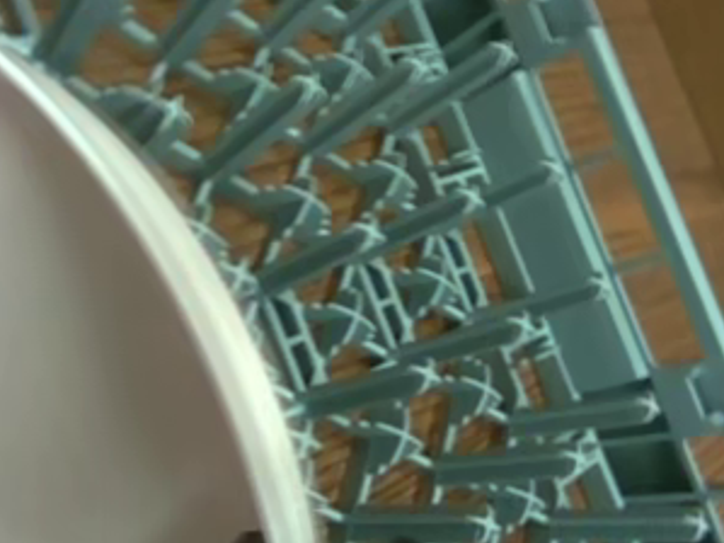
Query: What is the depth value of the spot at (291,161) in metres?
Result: 0.352 m.
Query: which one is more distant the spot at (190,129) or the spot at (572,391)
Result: The spot at (572,391).
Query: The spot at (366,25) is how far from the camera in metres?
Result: 0.376 m.
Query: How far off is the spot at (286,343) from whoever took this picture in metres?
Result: 0.315 m.
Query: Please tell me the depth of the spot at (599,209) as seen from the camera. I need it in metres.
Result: 0.389 m.
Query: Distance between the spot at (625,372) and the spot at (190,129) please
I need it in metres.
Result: 0.226 m.
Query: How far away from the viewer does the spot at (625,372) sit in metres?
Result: 0.373 m.
